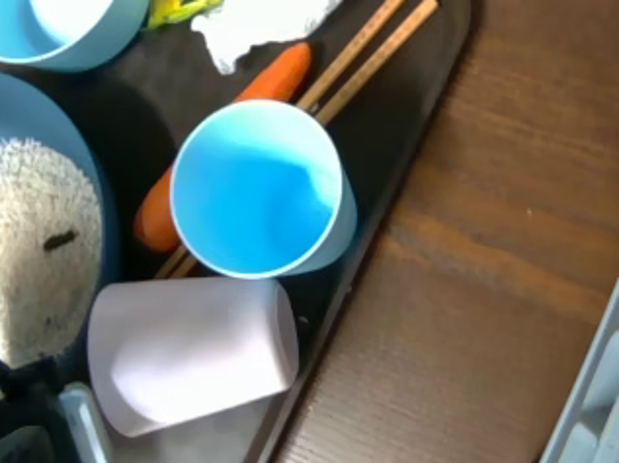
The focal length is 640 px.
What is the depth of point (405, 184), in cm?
34.0
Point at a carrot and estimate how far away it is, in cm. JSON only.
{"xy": [282, 77], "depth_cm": 34.0}
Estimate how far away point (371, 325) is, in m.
0.335
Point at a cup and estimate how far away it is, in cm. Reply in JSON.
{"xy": [190, 335], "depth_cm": 28.7}
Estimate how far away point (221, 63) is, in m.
0.357
